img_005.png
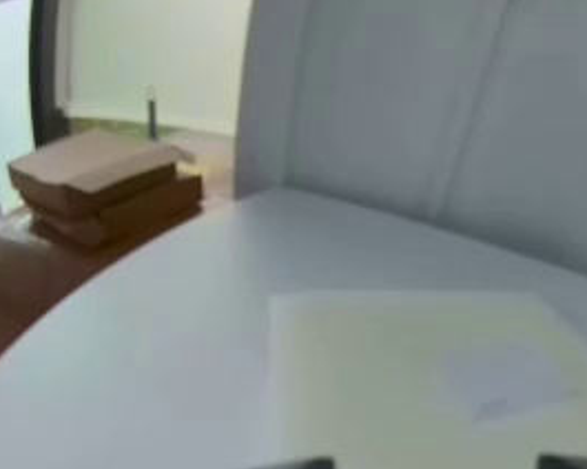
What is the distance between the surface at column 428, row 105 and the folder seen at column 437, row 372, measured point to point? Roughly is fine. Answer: 45 cm
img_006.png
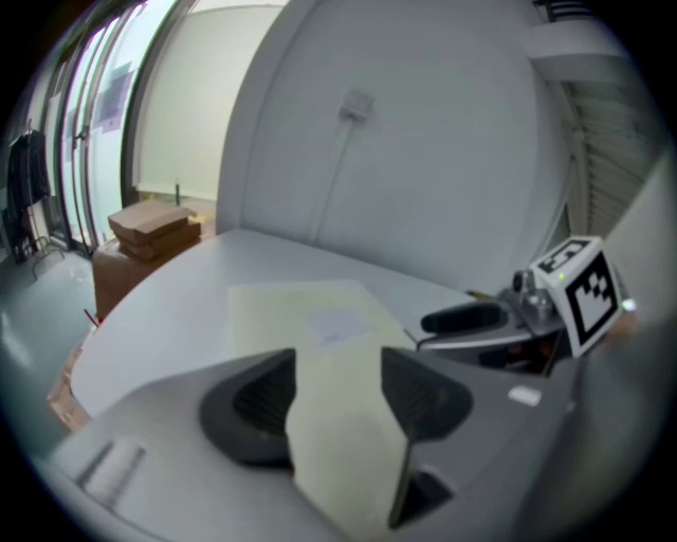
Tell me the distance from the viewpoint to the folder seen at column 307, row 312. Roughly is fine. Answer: Somewhere near 22 cm.
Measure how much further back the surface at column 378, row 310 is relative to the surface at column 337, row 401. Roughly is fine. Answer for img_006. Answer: The surface at column 378, row 310 sits 14 cm further back.
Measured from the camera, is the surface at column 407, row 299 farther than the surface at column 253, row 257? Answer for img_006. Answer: yes
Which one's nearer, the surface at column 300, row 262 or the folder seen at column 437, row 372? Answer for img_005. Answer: That would be the folder seen at column 437, row 372.
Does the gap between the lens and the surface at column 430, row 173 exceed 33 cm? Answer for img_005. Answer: yes
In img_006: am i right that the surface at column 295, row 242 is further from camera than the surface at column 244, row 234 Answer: yes
